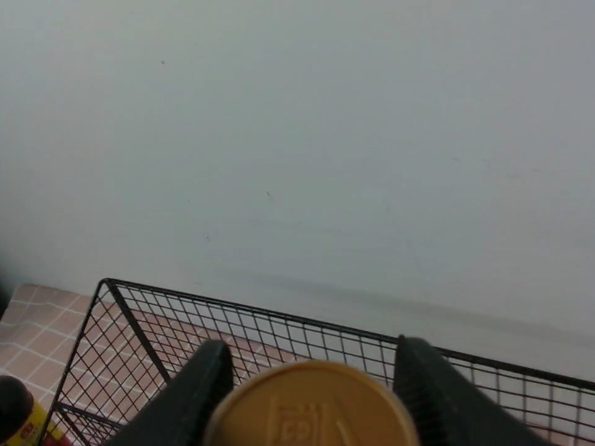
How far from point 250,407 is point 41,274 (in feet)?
2.928

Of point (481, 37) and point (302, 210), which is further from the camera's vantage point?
point (302, 210)

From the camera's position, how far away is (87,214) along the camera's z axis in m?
0.688

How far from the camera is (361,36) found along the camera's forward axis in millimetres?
371

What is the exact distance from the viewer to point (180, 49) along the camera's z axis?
444 mm

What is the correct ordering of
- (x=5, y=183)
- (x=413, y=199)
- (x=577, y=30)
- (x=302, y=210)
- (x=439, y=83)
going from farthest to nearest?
(x=5, y=183) > (x=302, y=210) > (x=413, y=199) > (x=439, y=83) > (x=577, y=30)

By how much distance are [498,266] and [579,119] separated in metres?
0.141

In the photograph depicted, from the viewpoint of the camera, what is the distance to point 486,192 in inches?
15.99

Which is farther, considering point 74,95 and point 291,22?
point 74,95

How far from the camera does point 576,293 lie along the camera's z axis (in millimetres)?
428

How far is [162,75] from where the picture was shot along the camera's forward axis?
472 mm

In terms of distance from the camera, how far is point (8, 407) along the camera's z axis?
0.454 metres

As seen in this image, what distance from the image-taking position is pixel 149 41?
45.3 centimetres

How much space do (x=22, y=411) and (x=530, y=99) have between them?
451 millimetres

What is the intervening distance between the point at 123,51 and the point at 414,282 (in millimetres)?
321

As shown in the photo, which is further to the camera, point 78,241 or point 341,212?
point 78,241

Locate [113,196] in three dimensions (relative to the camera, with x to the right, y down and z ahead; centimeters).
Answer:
(-20.9, -3.0, 63.5)

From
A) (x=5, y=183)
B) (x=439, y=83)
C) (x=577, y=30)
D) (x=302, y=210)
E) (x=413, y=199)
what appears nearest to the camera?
(x=577, y=30)

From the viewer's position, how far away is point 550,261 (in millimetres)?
419

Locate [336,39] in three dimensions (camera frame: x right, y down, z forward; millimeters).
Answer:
(26, -123, 380)

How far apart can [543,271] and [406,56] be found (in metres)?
0.194

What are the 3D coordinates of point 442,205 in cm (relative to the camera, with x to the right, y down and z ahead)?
(11.0, -1.3, 43.1)

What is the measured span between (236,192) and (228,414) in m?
0.453
